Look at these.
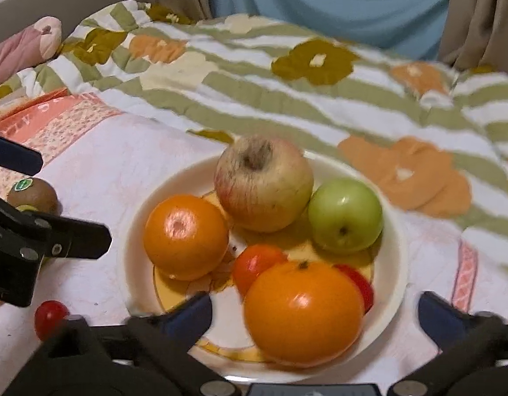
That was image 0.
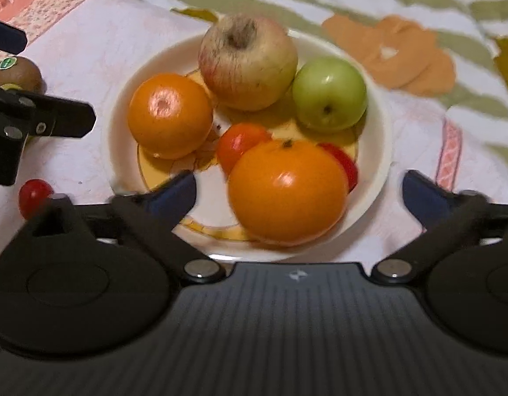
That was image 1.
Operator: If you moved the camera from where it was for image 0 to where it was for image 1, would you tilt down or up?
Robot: down
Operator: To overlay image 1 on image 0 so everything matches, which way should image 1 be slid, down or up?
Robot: down
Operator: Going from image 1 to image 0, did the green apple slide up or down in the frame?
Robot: down
